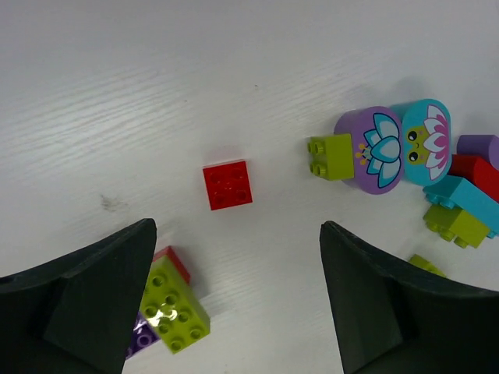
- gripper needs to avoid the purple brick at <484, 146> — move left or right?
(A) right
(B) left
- B
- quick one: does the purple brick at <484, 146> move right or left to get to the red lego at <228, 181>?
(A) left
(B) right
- A
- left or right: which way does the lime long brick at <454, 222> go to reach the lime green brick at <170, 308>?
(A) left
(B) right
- A
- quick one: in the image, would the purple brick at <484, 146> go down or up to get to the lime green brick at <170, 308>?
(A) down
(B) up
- A
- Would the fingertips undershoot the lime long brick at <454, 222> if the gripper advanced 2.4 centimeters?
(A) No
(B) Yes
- B
